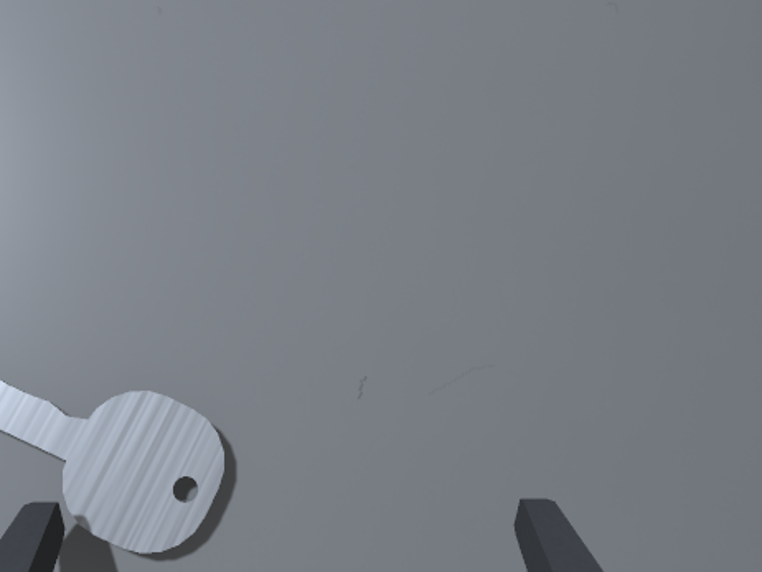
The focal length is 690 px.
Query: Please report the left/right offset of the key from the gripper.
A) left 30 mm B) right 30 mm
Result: A
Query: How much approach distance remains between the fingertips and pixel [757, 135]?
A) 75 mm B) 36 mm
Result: A
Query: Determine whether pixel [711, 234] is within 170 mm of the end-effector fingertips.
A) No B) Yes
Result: B
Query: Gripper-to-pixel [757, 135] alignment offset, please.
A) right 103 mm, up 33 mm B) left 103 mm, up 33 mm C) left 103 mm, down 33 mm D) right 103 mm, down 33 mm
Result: A
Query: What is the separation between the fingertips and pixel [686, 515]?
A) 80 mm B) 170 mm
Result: A
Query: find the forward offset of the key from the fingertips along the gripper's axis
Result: 9 mm.
